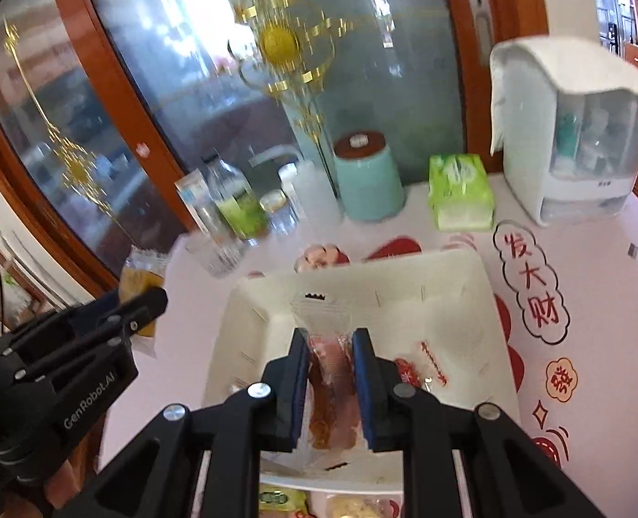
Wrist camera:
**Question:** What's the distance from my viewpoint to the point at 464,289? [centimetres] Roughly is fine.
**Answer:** It's roughly 33 cm from the lens.

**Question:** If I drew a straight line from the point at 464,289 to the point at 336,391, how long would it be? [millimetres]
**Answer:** Looks like 285 mm.

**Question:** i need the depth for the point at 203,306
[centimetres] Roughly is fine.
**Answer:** Approximately 49 cm.

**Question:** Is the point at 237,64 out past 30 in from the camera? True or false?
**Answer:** false

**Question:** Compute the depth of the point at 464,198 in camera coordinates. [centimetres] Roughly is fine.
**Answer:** About 37 cm from the camera.

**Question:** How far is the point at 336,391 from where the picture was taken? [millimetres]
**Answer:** That's 108 mm.

